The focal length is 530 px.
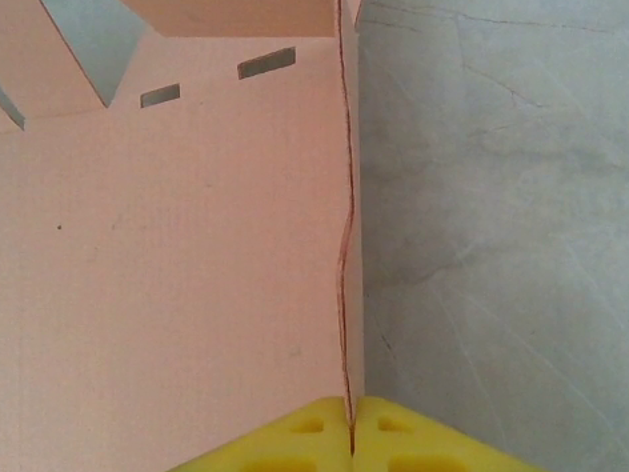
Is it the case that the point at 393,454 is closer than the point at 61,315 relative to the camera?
Yes

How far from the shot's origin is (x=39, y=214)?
0.187 meters

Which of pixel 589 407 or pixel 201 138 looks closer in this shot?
pixel 589 407

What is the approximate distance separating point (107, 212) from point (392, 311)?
9.7 centimetres

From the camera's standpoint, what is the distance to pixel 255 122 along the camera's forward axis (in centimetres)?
15.6

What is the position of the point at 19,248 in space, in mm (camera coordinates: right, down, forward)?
(-103, 4, 189)

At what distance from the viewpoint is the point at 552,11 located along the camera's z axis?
0.149m

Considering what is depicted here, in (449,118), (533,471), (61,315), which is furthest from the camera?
(61,315)

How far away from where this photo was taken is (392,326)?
153 millimetres

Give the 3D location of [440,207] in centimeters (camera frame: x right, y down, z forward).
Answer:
(3.7, -0.8, 15.3)

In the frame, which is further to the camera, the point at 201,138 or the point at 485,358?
the point at 201,138

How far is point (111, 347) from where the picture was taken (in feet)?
0.546

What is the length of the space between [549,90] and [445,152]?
0.112ft

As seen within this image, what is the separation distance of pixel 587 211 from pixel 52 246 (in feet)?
0.556

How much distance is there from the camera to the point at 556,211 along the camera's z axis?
14.0 centimetres

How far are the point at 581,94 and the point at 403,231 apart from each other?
6.4cm

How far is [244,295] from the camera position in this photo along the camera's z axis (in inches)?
5.86

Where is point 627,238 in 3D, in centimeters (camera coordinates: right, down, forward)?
(8.2, 0.1, 13.3)

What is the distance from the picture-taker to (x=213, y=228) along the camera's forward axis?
6.15 inches

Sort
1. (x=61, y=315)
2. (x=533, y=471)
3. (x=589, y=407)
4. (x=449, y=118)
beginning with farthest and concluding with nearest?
1. (x=61, y=315)
2. (x=449, y=118)
3. (x=589, y=407)
4. (x=533, y=471)

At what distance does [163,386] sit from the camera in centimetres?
15.6

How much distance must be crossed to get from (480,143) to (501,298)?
4.5 cm
